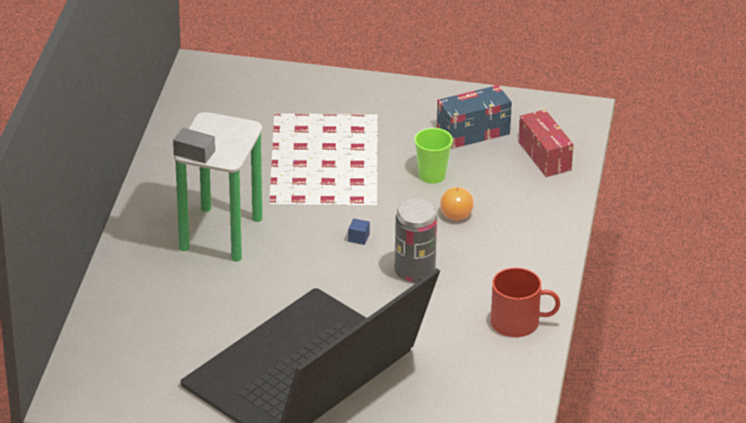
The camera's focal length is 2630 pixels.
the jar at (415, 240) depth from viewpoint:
4.89 m
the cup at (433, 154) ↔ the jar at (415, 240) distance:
0.30 m
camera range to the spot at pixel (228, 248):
5.03 m
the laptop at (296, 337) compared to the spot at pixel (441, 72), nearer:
the laptop at (296, 337)
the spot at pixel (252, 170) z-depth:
5.02 m
